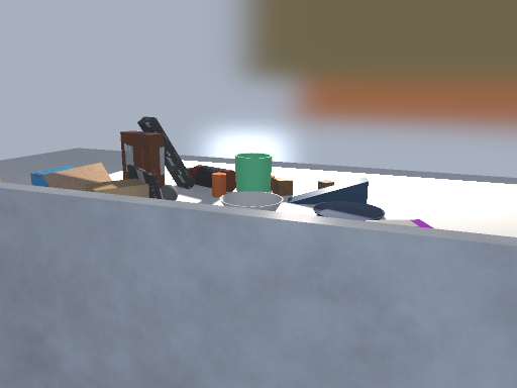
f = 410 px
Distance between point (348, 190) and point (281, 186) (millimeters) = 157mm
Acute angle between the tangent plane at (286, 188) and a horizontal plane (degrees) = 90 deg
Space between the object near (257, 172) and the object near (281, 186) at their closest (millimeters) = 29mm
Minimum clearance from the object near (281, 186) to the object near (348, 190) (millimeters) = 19mm
